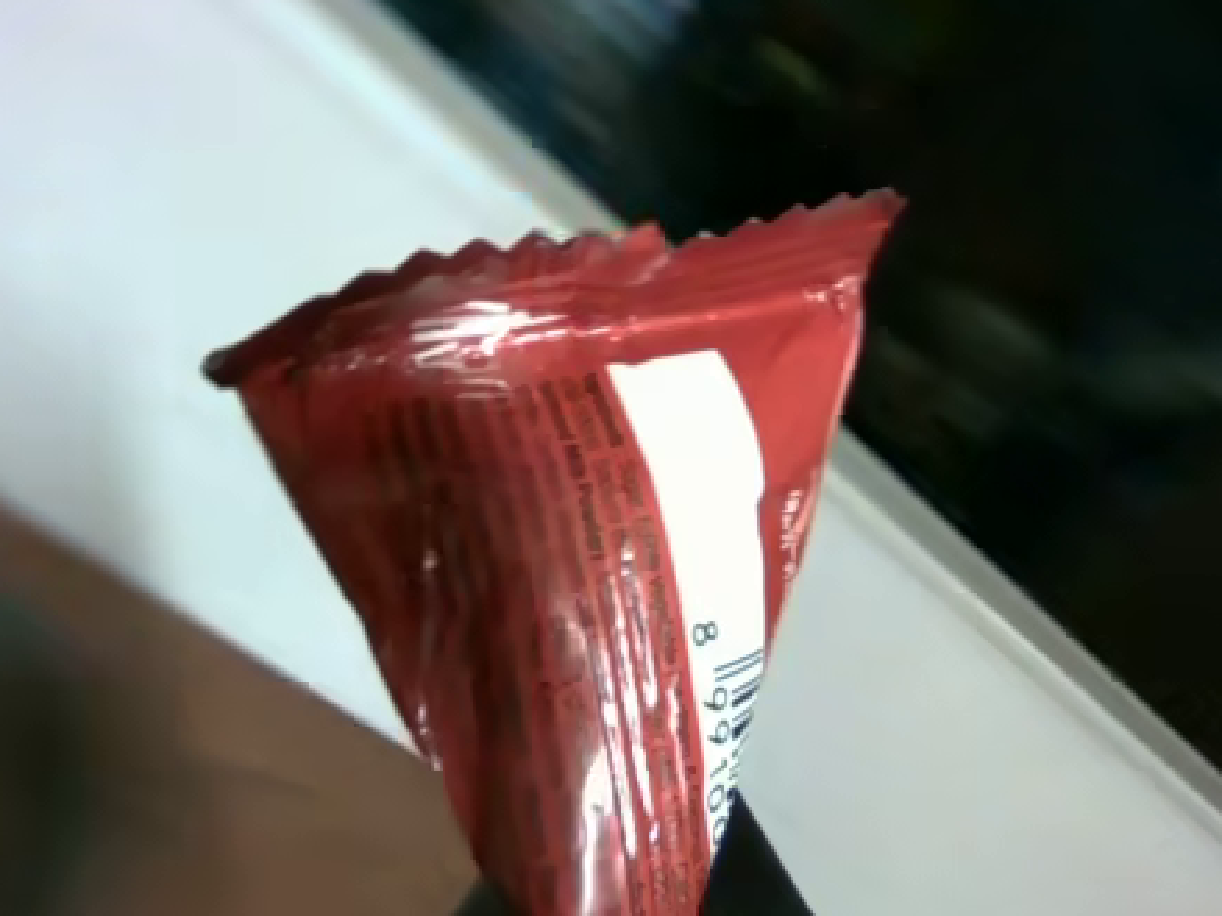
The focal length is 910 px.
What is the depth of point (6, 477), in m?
0.55
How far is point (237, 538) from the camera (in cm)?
56.7
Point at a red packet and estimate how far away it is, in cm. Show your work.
Location: (538, 527)
Edges: (268, 453), (783, 597)
Size in the image = √((783 - 268)² + (597 - 453)²) = 535 px
Real size ≈ 4.0 cm
Distance from the camera = focal length · real size / size in the image = 910 · 4.0 / 535 = 6.8 cm
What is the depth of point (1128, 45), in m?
0.65
